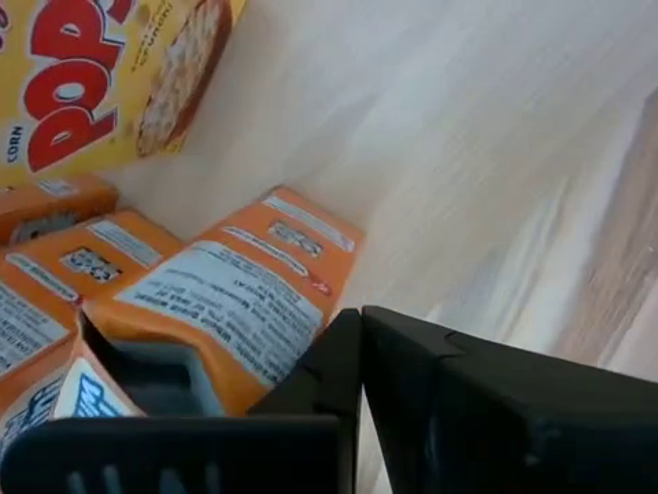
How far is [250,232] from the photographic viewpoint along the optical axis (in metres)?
0.135

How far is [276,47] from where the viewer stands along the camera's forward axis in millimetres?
167

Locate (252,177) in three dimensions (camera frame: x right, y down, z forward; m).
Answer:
(-0.032, -0.029, 0.184)

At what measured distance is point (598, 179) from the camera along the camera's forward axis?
0.664 feet

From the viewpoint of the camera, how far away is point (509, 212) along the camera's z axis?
0.164m

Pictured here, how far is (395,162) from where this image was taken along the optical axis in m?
0.169

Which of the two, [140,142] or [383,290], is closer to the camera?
[140,142]

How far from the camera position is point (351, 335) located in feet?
0.280

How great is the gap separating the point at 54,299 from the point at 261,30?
11.9 cm

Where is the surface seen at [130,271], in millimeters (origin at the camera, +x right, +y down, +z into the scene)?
(-75, 9, 165)

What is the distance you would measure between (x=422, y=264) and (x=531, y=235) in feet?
0.238

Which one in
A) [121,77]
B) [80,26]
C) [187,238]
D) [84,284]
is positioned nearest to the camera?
[80,26]

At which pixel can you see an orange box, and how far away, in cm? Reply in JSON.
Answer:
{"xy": [222, 297], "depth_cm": 10.4}

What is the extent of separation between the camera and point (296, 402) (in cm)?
6.1

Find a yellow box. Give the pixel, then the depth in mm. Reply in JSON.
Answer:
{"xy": [54, 84], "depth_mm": 105}

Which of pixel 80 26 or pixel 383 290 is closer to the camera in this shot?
pixel 80 26

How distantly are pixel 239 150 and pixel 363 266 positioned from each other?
70 mm

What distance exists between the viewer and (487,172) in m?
0.163

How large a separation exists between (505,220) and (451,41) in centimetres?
6.6
